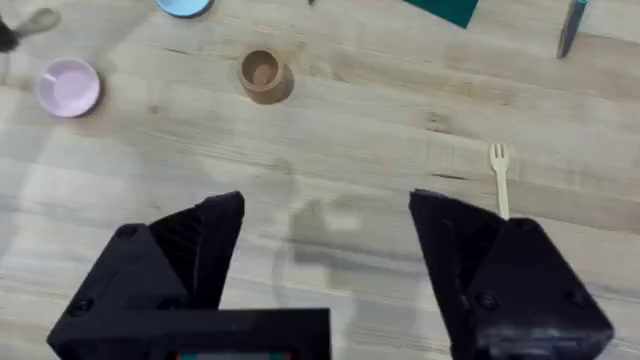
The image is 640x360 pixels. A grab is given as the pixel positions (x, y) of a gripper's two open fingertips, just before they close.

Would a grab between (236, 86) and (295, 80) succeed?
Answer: Yes

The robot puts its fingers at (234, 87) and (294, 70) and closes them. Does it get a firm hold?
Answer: Yes

